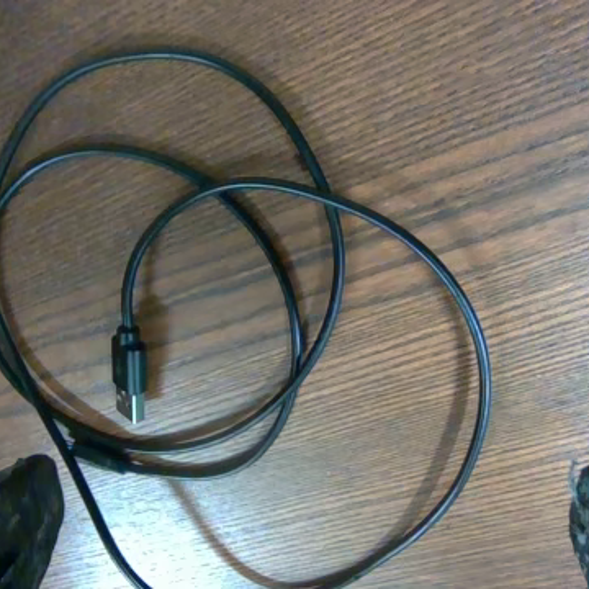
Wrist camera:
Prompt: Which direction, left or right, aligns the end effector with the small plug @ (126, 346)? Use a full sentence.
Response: With respect to the fingers, the small plug @ (126, 346) is located on the left.

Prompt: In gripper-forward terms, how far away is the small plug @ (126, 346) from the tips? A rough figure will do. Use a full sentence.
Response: The forward offset of the small plug @ (126, 346) from the gripper's fingertips along the gripper's pointing direction is 8 centimeters.

